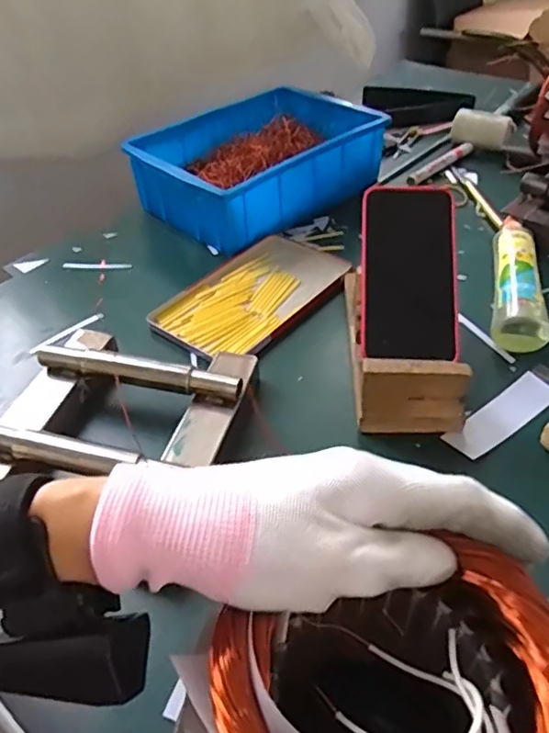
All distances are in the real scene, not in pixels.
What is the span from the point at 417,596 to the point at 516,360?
329 millimetres

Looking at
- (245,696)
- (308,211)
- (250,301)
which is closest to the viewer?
(245,696)

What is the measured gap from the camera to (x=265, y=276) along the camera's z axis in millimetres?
633

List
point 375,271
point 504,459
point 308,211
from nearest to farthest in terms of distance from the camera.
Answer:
1. point 504,459
2. point 375,271
3. point 308,211

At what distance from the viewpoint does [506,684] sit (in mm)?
226

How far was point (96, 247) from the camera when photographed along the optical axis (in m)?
0.705

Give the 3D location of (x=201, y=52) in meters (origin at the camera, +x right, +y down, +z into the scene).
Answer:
(-0.126, -0.542, 1.014)

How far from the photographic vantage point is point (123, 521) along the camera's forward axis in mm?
206

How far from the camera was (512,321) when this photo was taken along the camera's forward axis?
1.684 ft

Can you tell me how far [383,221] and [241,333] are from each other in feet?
0.552

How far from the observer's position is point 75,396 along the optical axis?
49.6 centimetres

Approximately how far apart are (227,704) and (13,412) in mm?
347

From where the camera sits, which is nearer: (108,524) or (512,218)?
(108,524)

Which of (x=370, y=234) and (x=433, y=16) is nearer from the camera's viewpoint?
(x=370, y=234)

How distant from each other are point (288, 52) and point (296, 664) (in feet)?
2.798

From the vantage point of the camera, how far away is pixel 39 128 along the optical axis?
0.868 meters

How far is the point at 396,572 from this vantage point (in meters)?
0.214

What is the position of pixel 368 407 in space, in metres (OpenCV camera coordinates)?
(0.073, 0.032, 0.453)

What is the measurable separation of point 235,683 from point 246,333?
392 millimetres

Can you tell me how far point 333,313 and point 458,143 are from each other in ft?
1.328

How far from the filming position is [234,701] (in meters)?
0.203

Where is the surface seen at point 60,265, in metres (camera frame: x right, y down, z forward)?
(-0.247, -0.117, 0.677)

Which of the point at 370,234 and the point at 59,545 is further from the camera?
the point at 370,234
